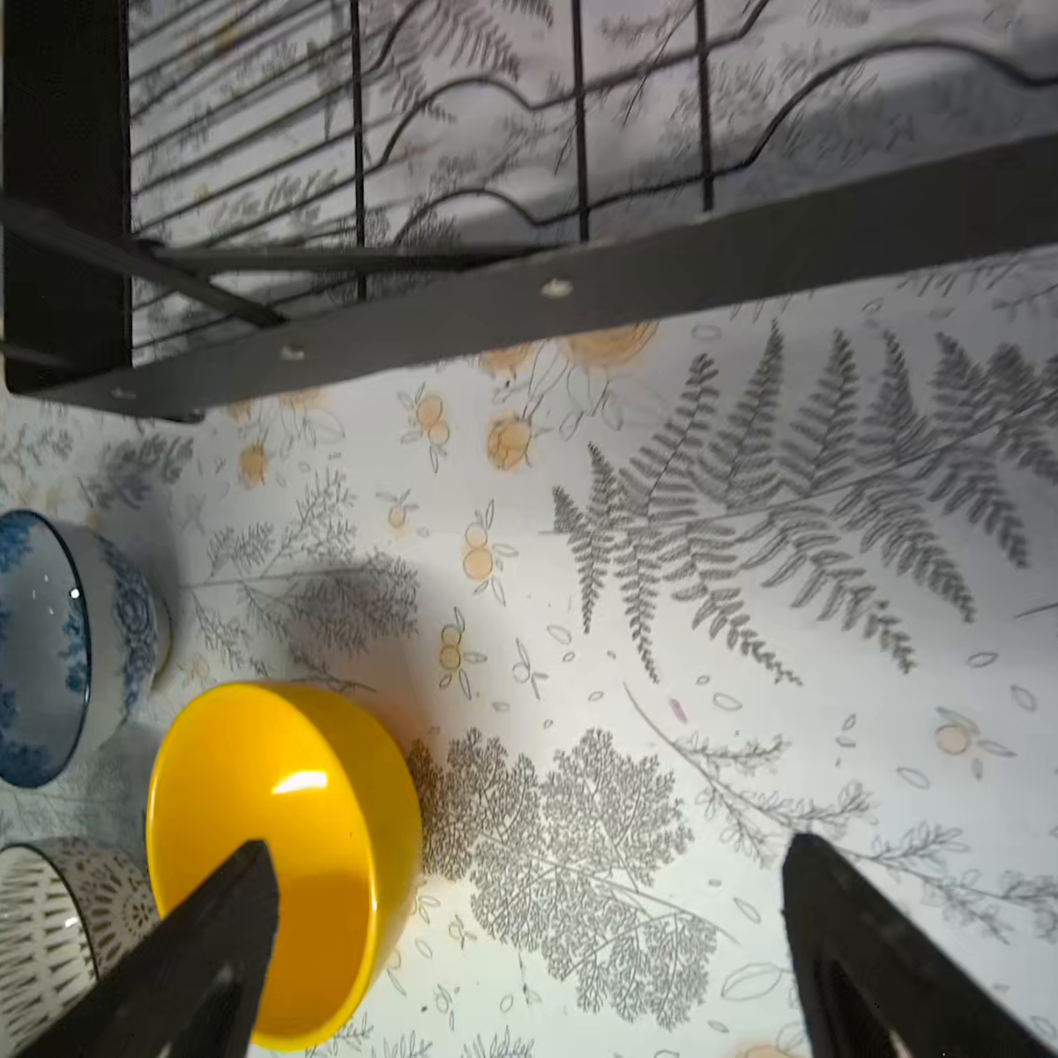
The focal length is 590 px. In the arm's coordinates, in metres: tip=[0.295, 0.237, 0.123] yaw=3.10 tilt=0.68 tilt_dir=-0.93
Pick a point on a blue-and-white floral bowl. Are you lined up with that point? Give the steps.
Blue-and-white floral bowl: at (38, 641)
Going straight down, the gripper lands at: (685, 716)
Gap right in the picture ≈ -0.330 m
Gap up in the picture ≈ 0.007 m
Picture right, in the arm's axes = (cos(yaw), sin(yaw)) = (cos(3.10), sin(3.10)) = (-0.999, 0.042)
Picture up, in the arm's axes = (-sin(yaw), cos(yaw)) = (-0.042, -0.999)
Move = gap right · picture right + gap up · picture up = -0.330 · (-0.999, 0.042) + 0.007 · (-0.042, -0.999) = (0.329, -0.021) m
New position = tip + move = (0.295, 0.237) + (0.329, -0.021) = (0.624, 0.216) m
Distance to move = √(0.329² + (-0.021)²) = 0.330 m
Lined up (within 0.02 m)? 0.330 ≥ 0.02, so no
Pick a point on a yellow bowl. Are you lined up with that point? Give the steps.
Yellow bowl: at (267, 778)
Going straight down, the gripper lands at: (685, 716)
Gap right in the picture ≈ -0.168 m
Gap up in the picture ≈ -0.038 m
Picture right, in the arm's axes = (cos(yaw), sin(yaw)) = (cos(3.10), sin(3.10)) = (-0.999, 0.042)
Picture up, in the arm's axes = (-sin(yaw), cos(yaw)) = (-0.042, -0.999)
Move = gap right · picture right + gap up · picture up = -0.168 · (-0.999, 0.042) + (-0.038) · (-0.042, -0.999) = (0.169, 0.031) m
New position = tip + move = (0.295, 0.237) + (0.169, 0.031) = (0.464, 0.268) m
Distance to move = √(0.169² + 0.031²) = 0.172 m
Lined up (within 0.02 m)? 0.172 ≥ 0.02, so no
